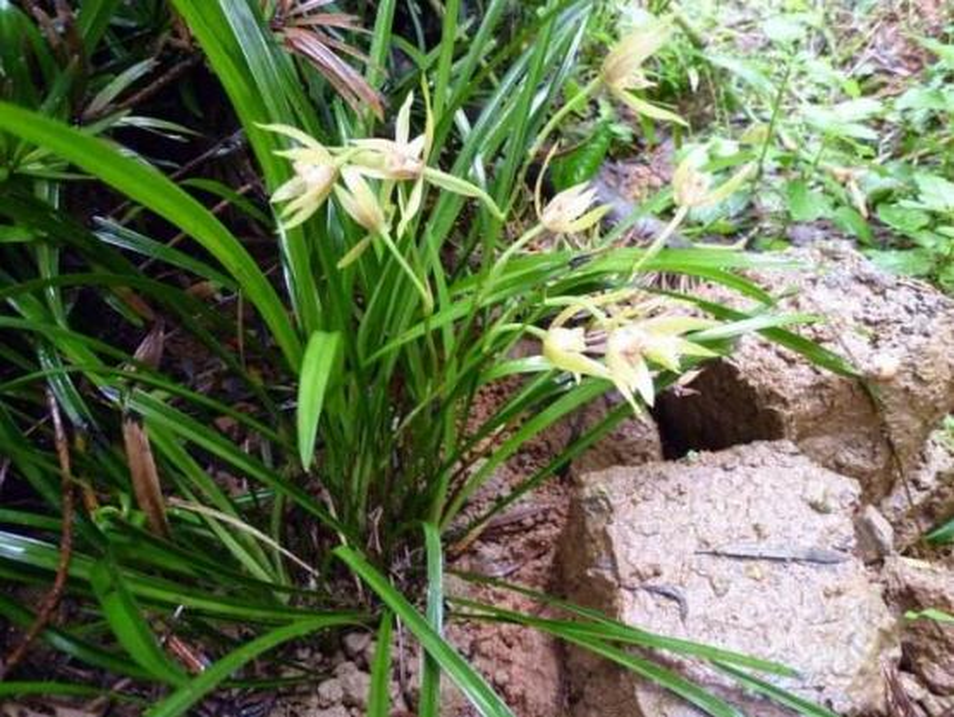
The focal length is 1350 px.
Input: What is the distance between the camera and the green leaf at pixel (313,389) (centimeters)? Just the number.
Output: 66
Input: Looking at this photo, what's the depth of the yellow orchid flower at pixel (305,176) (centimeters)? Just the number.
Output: 66
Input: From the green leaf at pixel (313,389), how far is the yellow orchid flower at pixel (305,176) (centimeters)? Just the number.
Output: 10
